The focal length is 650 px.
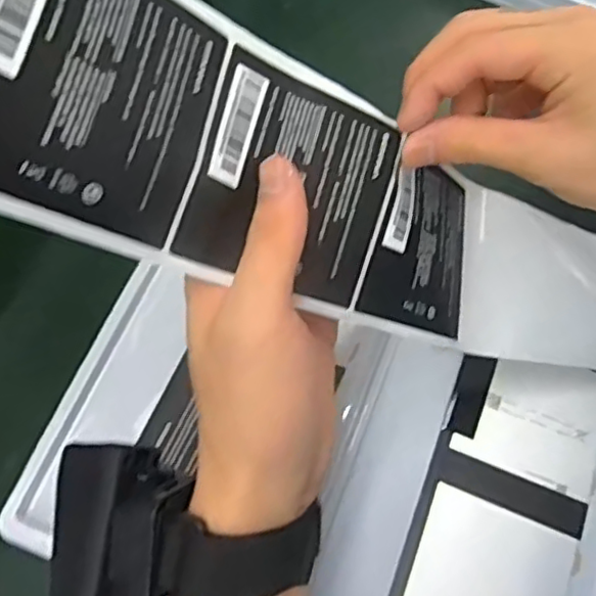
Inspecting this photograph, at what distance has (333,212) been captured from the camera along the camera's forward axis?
0.257 metres

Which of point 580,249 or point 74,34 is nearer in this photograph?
point 74,34

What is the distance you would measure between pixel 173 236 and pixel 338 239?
0.068 m

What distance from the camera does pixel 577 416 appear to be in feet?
1.260

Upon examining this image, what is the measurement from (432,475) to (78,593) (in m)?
0.203

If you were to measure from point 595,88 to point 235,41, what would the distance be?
137 millimetres

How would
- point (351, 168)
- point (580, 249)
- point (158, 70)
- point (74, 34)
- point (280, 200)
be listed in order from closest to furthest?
point (74, 34), point (158, 70), point (280, 200), point (351, 168), point (580, 249)

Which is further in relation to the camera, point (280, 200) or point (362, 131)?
point (362, 131)

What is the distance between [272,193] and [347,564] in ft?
0.753

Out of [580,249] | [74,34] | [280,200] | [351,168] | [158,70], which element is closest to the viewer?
[74,34]

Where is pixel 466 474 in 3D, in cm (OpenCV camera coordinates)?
(9.8, 9.9, 37.8)

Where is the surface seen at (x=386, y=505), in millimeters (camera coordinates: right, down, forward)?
(52, 115, 384)

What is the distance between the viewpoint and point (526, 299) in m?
0.360

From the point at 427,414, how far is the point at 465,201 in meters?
0.136

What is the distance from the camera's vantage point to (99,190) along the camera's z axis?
0.663 ft

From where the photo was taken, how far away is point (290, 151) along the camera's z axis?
0.249 meters

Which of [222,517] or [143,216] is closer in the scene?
[143,216]

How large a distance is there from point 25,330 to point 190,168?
230 millimetres

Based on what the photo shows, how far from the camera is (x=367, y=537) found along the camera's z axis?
378 millimetres

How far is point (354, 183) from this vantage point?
259mm

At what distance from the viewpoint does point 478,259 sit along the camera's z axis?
338mm

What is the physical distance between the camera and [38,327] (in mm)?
410

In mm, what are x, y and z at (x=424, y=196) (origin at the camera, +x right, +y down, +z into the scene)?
(59, -47, 292)
